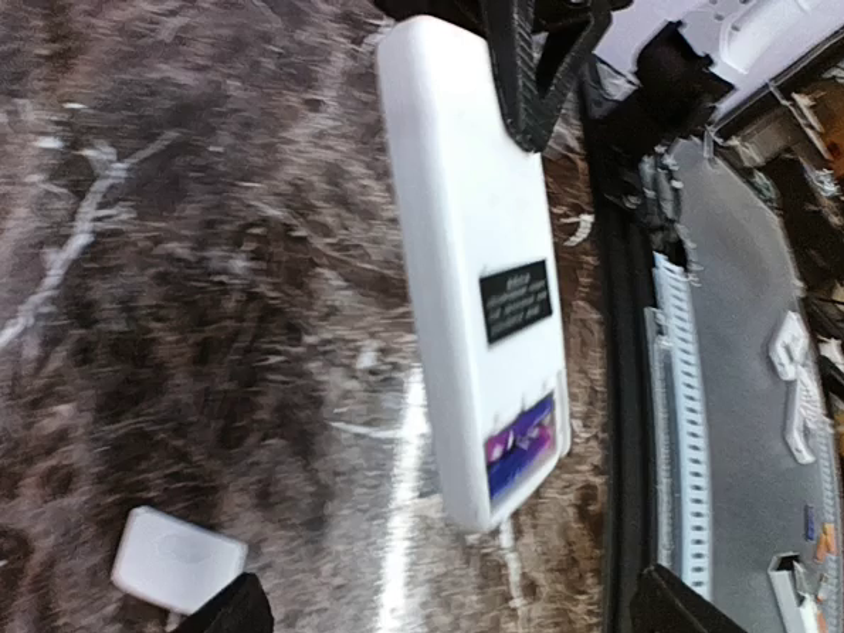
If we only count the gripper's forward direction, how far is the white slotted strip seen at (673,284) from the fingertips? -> 34.4 cm ahead.
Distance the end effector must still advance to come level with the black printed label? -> About 5.2 cm.
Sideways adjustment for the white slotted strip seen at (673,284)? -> For the white slotted strip seen at (673,284): 21.2 cm to the right.
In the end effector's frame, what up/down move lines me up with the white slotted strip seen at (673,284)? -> In the gripper frame, the vertical correction needed to align with the white slotted strip seen at (673,284) is 3.3 cm down.
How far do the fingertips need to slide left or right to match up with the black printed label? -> Roughly 1.5 cm to the right.
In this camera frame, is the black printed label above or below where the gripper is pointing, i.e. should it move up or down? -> Up, as the camera sees it.
